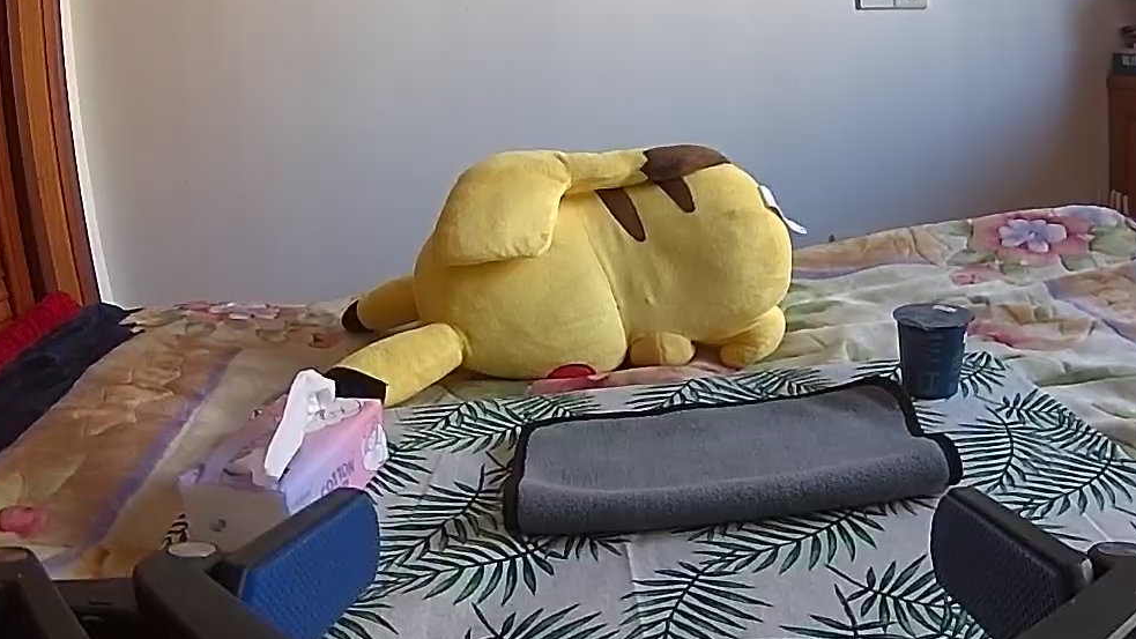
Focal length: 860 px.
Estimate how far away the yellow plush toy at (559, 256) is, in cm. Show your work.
Physical span ≈ 21.4 cm
Opposite edges: (548, 151), (571, 364)
Apparent span = √((571 − 548)² + (364 − 151)²) = 214 px
Depth = focal length × physical span ÷ apparent span = 860 × 21.4 ÷ 214 = 86.0 cm
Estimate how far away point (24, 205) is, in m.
0.81
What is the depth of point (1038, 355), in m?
0.80
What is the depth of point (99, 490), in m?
0.57
